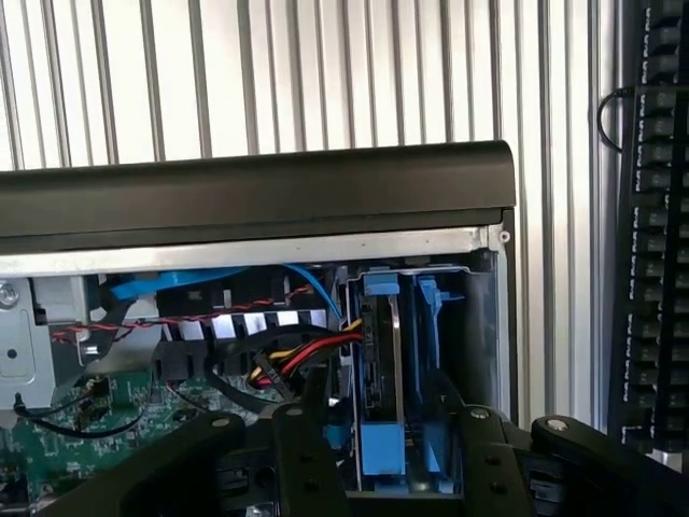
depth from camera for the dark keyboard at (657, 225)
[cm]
Roughly 32.0 cm from the viewpoint.

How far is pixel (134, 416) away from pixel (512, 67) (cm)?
It comes to 43.1 cm.

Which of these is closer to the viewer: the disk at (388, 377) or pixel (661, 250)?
That would be the disk at (388, 377).

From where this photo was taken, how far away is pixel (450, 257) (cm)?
It's about 20.7 cm away.

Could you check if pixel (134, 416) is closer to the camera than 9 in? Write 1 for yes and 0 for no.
0

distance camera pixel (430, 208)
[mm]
It's about 184 mm away.

